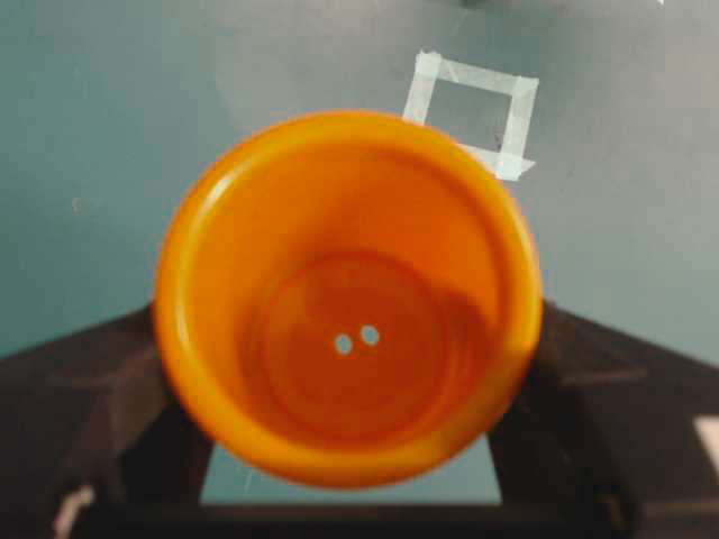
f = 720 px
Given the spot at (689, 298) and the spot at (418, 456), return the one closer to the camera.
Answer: spot at (418, 456)
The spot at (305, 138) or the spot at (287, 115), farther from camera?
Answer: spot at (287, 115)
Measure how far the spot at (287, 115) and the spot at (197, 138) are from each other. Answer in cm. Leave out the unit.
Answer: 4.8
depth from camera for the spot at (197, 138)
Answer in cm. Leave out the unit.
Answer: 36.6
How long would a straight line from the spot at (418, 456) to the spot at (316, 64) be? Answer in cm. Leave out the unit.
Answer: 30.7
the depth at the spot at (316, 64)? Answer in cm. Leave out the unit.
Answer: 37.9
